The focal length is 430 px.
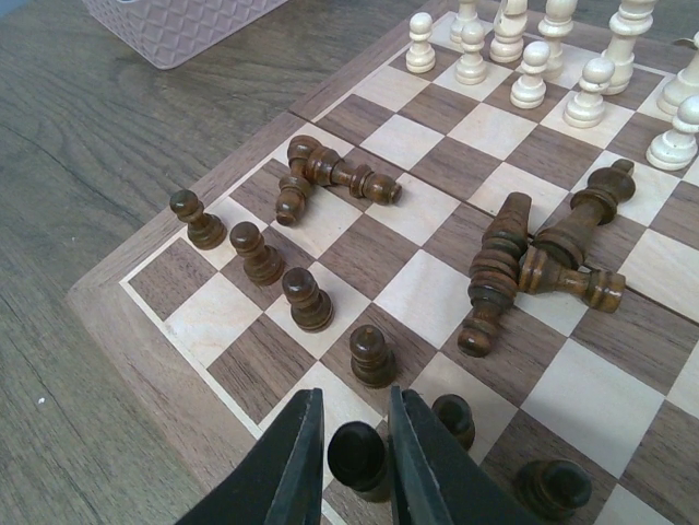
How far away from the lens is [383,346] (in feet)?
0.412

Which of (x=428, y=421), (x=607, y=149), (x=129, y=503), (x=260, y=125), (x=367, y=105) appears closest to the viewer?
(x=428, y=421)

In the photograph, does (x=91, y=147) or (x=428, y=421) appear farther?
(x=91, y=147)

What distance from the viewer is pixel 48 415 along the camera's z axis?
186 mm

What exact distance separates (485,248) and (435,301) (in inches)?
1.02

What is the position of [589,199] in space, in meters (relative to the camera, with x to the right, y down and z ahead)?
(0.088, -0.023, 0.154)

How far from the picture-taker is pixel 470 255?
0.164 m

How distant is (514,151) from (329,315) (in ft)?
0.366

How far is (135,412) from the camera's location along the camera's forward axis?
180 millimetres

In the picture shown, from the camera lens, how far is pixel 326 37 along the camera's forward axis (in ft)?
1.029

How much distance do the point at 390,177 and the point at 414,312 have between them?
5.9cm

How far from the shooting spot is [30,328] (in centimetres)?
21.3

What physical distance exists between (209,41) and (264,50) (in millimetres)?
50

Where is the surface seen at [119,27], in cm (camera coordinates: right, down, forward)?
(-18.2, -18.7, 33.7)

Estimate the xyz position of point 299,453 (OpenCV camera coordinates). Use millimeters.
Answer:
(-8, 31, 68)

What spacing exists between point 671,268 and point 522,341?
0.060 meters

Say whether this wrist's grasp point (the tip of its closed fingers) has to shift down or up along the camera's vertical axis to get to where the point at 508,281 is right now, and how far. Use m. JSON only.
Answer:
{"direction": "up", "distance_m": 0.028}

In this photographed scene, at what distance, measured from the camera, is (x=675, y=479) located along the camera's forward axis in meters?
0.116

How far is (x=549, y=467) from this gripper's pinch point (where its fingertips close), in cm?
5.0

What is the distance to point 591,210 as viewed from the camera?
0.151 m

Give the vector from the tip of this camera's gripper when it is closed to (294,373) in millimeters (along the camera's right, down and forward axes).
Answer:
(-20, 5, 56)

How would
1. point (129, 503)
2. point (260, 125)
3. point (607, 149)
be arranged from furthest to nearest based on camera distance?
point (260, 125)
point (607, 149)
point (129, 503)

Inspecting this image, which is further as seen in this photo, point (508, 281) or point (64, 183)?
point (64, 183)

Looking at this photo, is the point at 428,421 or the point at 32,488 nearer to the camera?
the point at 428,421

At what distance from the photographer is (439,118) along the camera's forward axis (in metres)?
0.209

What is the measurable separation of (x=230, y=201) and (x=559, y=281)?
14.4cm

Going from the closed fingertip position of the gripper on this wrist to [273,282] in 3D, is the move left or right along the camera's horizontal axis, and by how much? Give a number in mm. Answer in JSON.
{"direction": "left", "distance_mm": 31}
